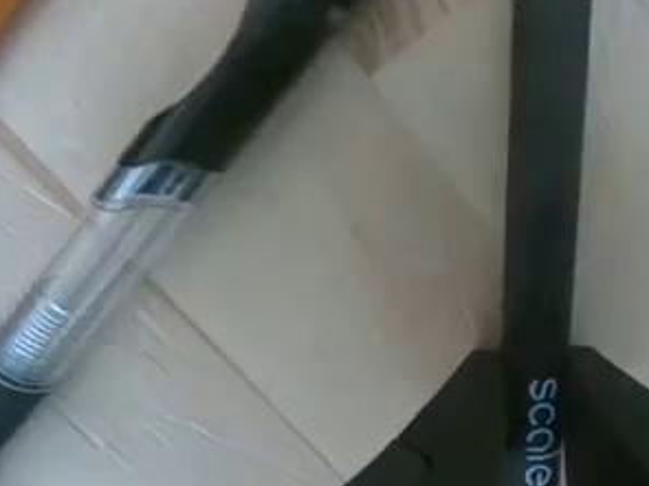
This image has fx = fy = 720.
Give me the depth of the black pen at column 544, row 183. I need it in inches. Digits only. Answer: 3.5
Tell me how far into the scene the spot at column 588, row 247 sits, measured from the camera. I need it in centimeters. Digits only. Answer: 9.7
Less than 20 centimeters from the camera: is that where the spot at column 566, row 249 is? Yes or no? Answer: yes
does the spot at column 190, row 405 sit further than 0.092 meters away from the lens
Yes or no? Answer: yes
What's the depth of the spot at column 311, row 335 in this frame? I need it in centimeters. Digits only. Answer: 10.8
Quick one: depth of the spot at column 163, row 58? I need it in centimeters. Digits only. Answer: 9.9
